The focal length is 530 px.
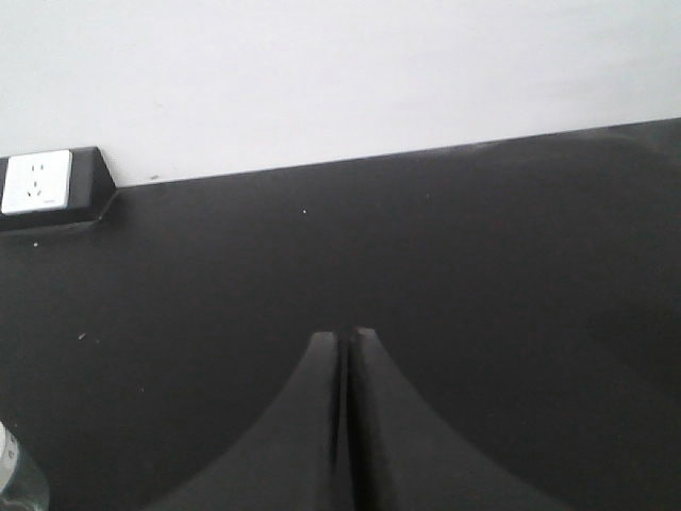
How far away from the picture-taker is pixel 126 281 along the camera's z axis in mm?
590

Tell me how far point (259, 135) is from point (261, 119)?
0.02 meters

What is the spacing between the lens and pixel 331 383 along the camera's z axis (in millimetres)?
96

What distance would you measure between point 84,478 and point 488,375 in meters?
0.32

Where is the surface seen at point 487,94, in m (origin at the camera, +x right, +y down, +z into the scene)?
(0.198, -0.197, 0.722)

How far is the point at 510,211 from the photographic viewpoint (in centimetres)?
61.5

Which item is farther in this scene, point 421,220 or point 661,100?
point 661,100

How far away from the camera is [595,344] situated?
446mm

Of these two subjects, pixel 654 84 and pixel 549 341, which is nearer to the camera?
pixel 549 341

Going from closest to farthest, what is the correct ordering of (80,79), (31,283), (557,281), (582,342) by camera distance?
(582,342)
(557,281)
(31,283)
(80,79)

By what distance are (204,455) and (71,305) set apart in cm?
26.5

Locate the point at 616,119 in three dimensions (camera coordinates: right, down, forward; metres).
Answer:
(0.388, -0.169, 0.754)

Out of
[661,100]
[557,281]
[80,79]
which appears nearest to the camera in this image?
[557,281]

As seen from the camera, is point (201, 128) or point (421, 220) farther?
point (201, 128)

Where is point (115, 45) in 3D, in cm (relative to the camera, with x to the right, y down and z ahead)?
(-28.2, -24.2, 66.2)

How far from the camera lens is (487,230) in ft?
1.94

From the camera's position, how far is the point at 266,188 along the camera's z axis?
28.52 inches

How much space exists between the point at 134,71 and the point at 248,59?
5.82 inches

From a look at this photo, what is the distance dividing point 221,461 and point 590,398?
397mm

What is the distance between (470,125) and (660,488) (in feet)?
1.69

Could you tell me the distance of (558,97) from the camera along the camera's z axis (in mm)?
730

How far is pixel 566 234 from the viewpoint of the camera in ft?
1.86

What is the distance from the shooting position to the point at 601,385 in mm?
412
